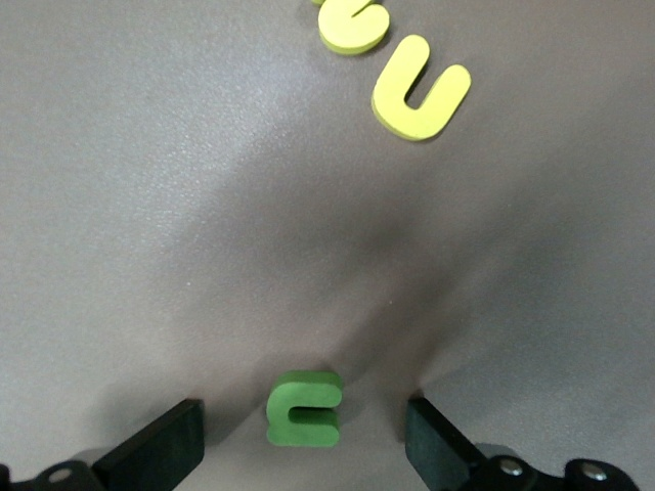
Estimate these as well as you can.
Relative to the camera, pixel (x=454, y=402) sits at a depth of 0.135m.
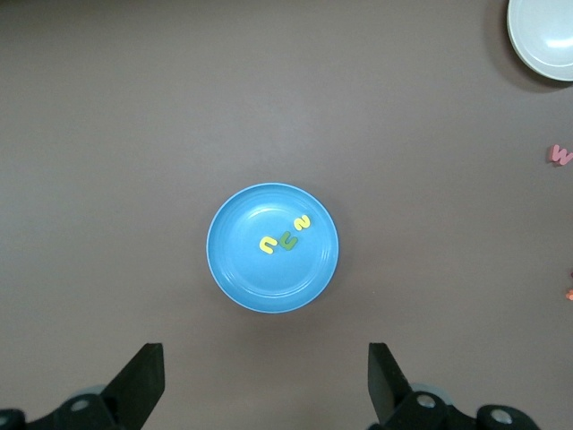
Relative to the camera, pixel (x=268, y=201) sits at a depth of 0.530m.
